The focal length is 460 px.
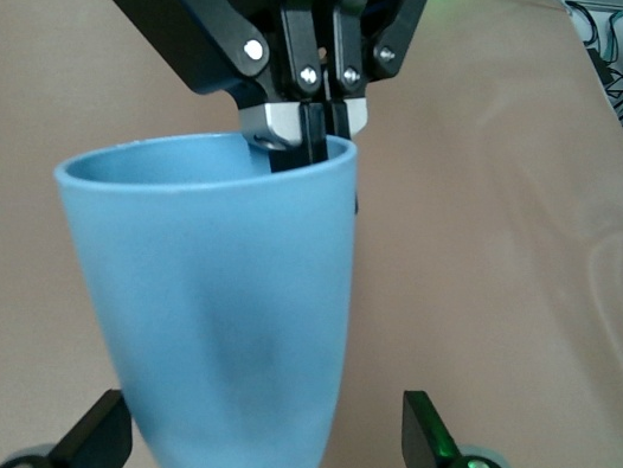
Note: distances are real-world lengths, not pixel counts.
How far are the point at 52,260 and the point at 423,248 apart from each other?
1.406 feet

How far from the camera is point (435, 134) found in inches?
26.32

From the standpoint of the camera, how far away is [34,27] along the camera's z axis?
55.7cm

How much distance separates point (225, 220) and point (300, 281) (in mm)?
27

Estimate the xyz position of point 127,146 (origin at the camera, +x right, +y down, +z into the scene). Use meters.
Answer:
(-0.060, -0.029, 0.148)

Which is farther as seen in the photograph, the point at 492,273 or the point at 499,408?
the point at 492,273

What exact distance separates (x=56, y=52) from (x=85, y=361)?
38.0 cm

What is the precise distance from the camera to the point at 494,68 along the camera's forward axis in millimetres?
757

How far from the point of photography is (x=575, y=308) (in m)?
0.619

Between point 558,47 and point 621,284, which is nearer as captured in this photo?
point 621,284

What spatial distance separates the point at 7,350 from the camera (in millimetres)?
425

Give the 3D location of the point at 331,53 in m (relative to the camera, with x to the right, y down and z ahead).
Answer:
(0.007, -0.065, 0.163)

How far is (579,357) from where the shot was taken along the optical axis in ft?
1.943

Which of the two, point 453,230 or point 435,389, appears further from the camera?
point 453,230

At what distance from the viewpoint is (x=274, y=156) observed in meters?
0.163

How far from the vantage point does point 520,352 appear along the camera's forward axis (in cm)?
57.2

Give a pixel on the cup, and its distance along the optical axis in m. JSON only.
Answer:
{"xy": [219, 315], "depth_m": 0.118}

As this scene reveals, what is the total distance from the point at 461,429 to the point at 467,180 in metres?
0.327
